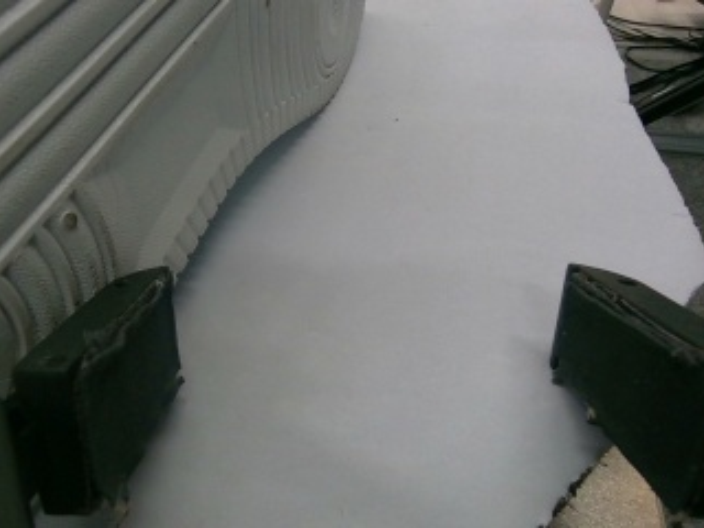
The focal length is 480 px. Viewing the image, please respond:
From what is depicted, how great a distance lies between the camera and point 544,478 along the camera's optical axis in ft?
0.293

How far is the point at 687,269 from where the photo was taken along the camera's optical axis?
0.122 metres

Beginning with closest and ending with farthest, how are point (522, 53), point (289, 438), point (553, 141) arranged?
point (289, 438), point (553, 141), point (522, 53)

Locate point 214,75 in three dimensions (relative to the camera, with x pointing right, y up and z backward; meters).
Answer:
(-0.030, 0.041, -0.103)

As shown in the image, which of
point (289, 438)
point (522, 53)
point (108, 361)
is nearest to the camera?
point (108, 361)

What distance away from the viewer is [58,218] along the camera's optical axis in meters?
0.070

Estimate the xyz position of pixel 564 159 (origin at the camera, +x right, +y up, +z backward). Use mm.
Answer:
(66, 32, -152)

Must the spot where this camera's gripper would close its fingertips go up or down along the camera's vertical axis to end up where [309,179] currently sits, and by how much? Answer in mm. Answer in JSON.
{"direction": "up", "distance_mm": 32}

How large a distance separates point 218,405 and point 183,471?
0.014m

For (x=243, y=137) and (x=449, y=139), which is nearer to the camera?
(x=243, y=137)

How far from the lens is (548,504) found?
86 millimetres

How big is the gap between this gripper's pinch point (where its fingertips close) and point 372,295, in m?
0.005

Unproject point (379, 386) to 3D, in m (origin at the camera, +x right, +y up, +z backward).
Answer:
(0.006, -0.026, -0.101)

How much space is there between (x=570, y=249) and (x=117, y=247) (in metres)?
0.108

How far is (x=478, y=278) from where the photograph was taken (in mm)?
121

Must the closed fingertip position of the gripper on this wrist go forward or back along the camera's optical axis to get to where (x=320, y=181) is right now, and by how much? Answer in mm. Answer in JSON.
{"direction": "forward", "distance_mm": 33}

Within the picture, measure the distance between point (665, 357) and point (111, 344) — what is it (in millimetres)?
75

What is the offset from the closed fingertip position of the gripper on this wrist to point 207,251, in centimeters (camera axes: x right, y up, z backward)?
(-4.0, 1.0, -1.3)

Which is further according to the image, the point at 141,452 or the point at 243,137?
the point at 243,137

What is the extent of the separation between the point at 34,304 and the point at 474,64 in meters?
0.180

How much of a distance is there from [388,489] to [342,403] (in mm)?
19

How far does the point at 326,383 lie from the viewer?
0.102m

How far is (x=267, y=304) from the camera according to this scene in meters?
0.115

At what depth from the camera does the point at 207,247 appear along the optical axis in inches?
5.01

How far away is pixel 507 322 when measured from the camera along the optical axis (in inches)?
4.41

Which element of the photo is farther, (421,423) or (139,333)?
(421,423)
